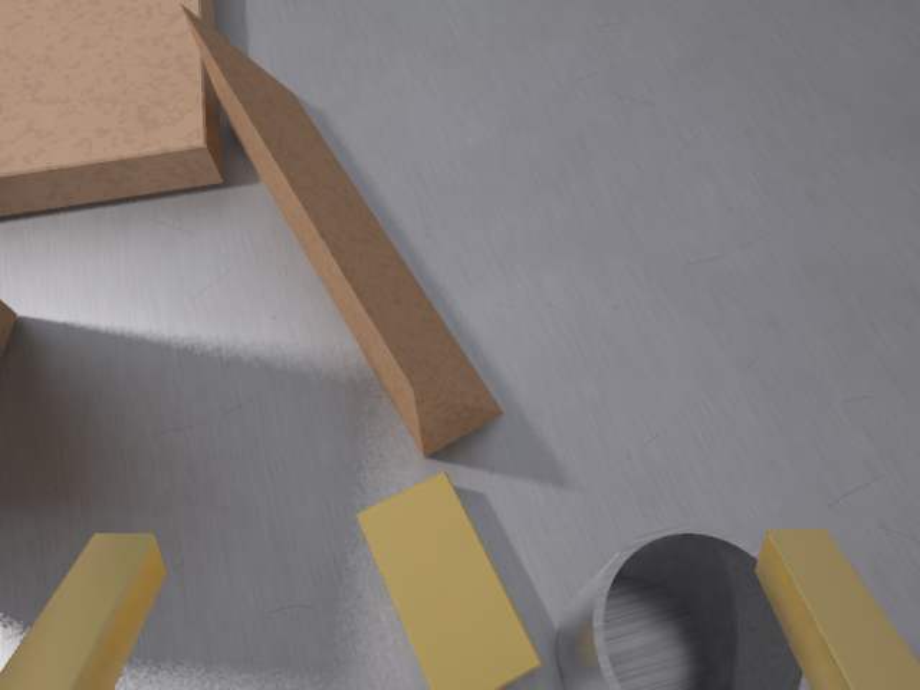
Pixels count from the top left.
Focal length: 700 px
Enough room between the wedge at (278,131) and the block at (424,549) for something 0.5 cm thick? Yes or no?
Yes
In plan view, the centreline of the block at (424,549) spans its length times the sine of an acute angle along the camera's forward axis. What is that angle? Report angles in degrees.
64
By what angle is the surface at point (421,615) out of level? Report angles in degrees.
0
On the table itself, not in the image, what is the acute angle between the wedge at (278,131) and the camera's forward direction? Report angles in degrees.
30
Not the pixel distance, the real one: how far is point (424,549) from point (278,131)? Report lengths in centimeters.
13.6
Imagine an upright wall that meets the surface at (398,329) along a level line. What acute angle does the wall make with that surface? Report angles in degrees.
29
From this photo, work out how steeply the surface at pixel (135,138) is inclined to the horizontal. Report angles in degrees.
0
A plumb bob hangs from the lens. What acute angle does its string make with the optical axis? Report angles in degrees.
27
